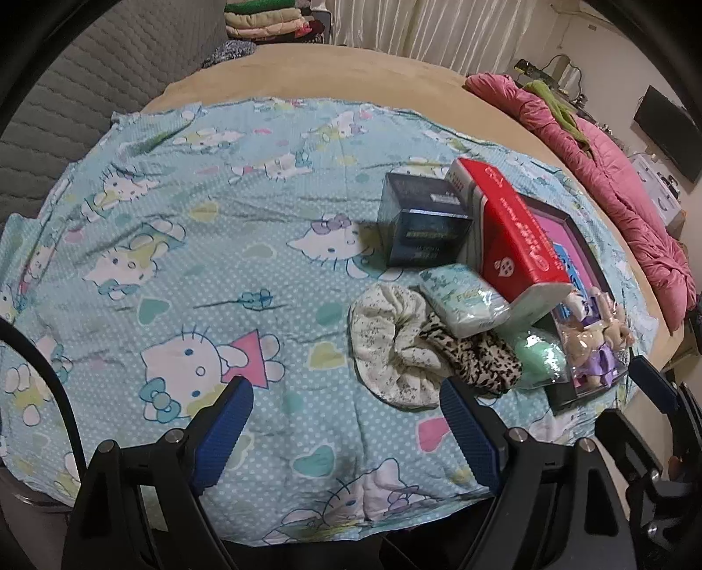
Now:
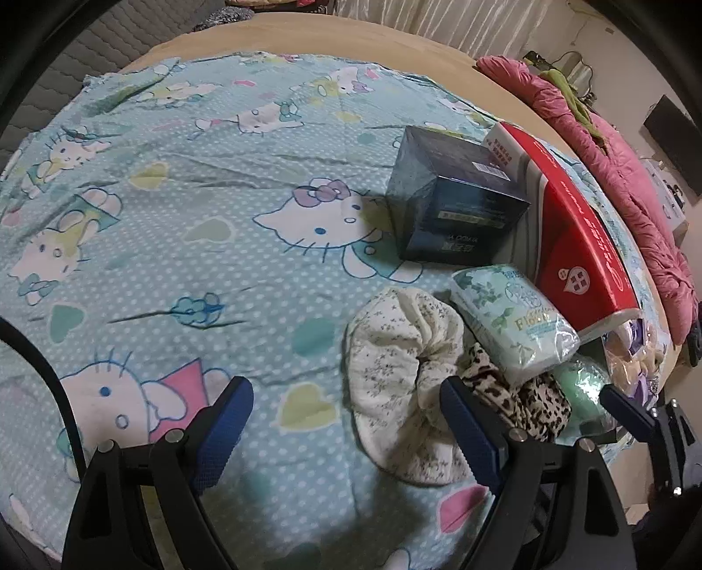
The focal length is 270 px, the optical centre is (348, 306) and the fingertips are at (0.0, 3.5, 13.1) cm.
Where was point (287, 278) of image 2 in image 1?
[311, 279]
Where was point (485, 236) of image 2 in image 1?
[445, 245]
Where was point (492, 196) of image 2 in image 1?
[441, 218]
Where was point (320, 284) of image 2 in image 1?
[332, 283]
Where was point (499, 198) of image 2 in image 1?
[447, 219]
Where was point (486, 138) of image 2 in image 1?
[448, 172]
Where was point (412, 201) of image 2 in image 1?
[391, 226]
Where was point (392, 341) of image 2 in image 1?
[377, 314]
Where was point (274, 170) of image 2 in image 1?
[296, 209]
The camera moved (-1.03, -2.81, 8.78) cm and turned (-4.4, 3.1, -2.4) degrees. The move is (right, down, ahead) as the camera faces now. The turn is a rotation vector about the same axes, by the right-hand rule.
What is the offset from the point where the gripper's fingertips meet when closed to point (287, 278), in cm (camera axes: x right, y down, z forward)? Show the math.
Same point in image 1: (311, 279)
Lens distortion: small
With the camera's turn undone = (311, 279) rotated by (4.4, -3.1, 2.4) degrees = (297, 256)
Parallax in y = 256 - 278 = -22 px
Pixels from centre = 256 - 306 = -50 px
Depth = (focal length · move down - pixels from centre · move ahead) / parallax = (270 · (-2.81) - (-50) · 8.78) / (-22) = (-758.7 - (-439)) / (-22) = -319.7 / (-22) = 14.5 cm
Right of the camera = (x - centre x) · depth / focal length = (287 - 348) · 14.5 / 270 = -3.3 cm
Down from the camera = (y - centre y) · depth / focal length = (278 - 306) · 14.5 / 270 = -1.5 cm
Offset = (right, down, depth) - fingertips = (-3.3, -1.5, 14.5) - (0.0, 3.5, 13.1) = (-3.3, -5.0, 1.4) cm
Is that point where the fingertips would close? no
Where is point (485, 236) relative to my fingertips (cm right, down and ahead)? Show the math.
Same point in image 1: (445, 245)
Lens distortion: too large to triangulate
Estimated depth ≈ 16.9 cm
Right of the camera ≈ 9.7 cm
Down from the camera ≈ -5.0 cm
Offset = (right, down, depth) - fingertips = (9.7, -5.0, 16.9) - (0.0, 3.5, 13.1) = (9.7, -8.5, 3.8) cm
Is that point where the fingertips would close? no
